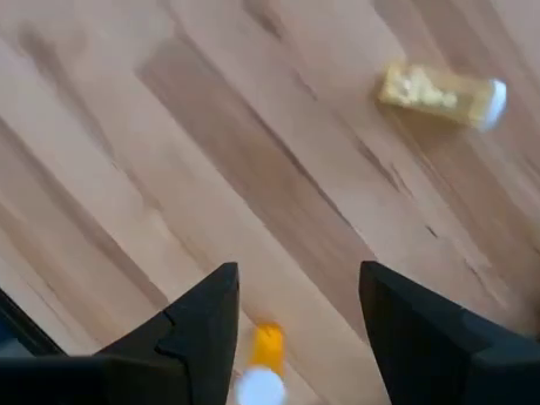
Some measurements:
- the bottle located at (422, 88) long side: 0.07 metres
